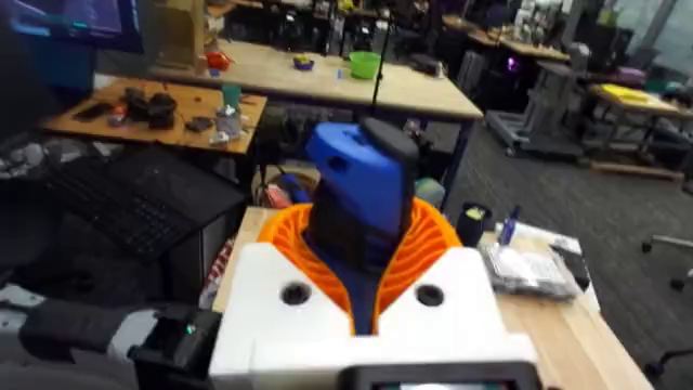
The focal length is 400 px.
Q1. Can you tell how far the spot at x=377, y=105 is from the camera? Answer in metres. Roughly is fine. Just the number.
A1. 2.3

Q2. Distance of the spot at x=112, y=76 from the lens? Answer in metres. Roughly is fine. Just the number.
A2. 1.9

Q3. How far away does the spot at x=175, y=57 sit from the point where this was shot? Answer in metres. Roughly is fine. Just the number.
A3. 2.2

Q4. how far away is the spot at x=356, y=82 from the camera in this shot
Answer in metres. Roughly is fine. Just the number.
A4. 2.5

Q5. Give an estimate of the distance between the spot at x=112, y=76 and the screwdriver at x=357, y=185. Answer in metres. Roughly is fine. Just the number.
A5. 2.1

Q6. the screwdriver at x=357, y=185 vs the spot at x=121, y=257, which is further away
A6. spot at x=121, y=257

